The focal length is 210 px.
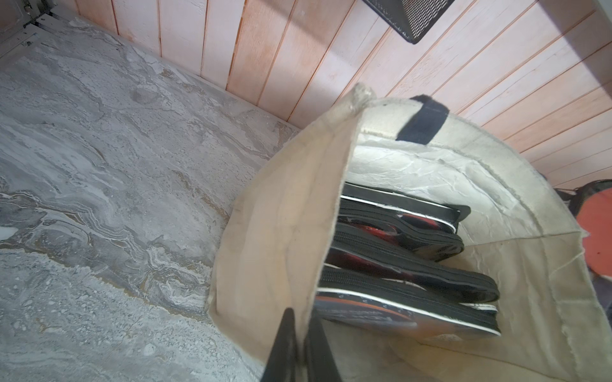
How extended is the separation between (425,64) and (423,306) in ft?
1.146

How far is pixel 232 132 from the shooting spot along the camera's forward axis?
38.0cm

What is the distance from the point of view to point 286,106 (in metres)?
0.439

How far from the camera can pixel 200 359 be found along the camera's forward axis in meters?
0.239

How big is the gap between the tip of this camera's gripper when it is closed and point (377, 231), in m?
0.152

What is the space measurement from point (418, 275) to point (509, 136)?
445 millimetres

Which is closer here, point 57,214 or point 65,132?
point 57,214

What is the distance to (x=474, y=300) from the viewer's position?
0.734 ft

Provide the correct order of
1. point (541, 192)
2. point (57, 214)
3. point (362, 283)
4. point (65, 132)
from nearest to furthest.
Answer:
point (362, 283)
point (541, 192)
point (57, 214)
point (65, 132)

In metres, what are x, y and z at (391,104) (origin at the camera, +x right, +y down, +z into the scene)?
(0.051, -0.048, 0.121)

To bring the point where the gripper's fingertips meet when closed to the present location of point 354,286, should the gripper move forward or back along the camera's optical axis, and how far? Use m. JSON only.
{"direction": "forward", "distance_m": 0.068}

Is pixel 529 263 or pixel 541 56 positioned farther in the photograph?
pixel 541 56

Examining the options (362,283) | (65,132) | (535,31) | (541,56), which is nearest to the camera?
(362,283)

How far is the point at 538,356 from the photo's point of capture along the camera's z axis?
18.9cm

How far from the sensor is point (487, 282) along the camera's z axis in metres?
0.225

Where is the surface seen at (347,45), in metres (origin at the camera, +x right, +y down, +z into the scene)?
(0.074, -0.223, 0.341)

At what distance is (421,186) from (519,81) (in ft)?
1.055

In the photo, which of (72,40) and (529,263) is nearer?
(529,263)

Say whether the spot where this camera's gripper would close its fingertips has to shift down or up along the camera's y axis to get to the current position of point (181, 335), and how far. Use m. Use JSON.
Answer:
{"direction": "down", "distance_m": 0.097}

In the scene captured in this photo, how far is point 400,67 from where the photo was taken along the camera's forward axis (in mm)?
359

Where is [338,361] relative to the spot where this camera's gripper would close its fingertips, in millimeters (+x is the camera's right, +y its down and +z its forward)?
(47, 144, 173)

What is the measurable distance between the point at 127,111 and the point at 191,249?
0.699 feet

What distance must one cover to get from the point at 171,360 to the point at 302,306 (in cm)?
23.5

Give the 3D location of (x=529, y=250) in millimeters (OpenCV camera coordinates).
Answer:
(229, 52, 215)

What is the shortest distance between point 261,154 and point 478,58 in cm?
37.9

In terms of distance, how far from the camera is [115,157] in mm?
281

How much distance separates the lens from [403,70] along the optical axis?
362mm
